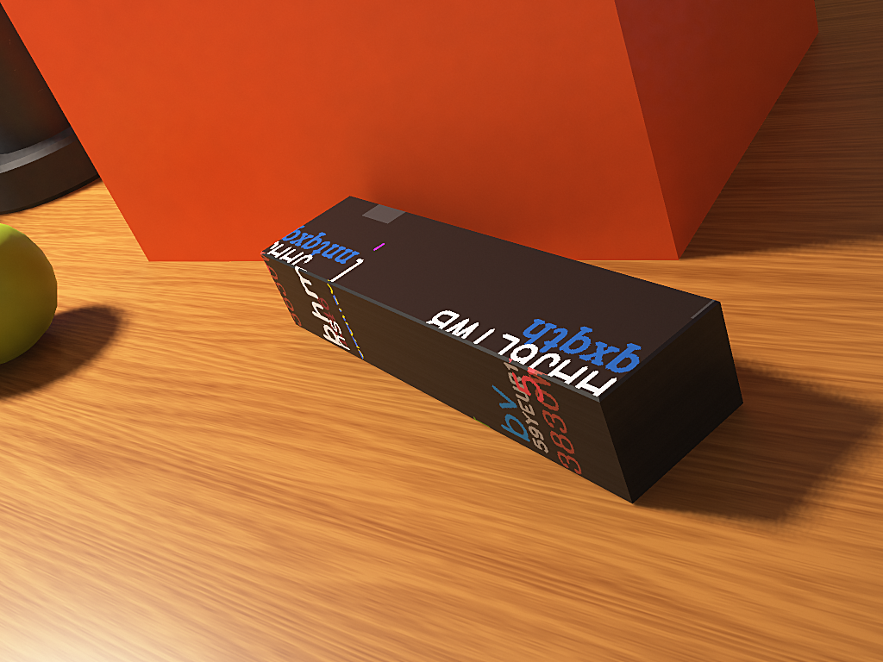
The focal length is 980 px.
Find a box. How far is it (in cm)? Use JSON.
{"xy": [517, 338], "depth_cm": 27.5}
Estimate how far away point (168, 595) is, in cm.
29.2
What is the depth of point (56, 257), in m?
0.585
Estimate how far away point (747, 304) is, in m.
0.314
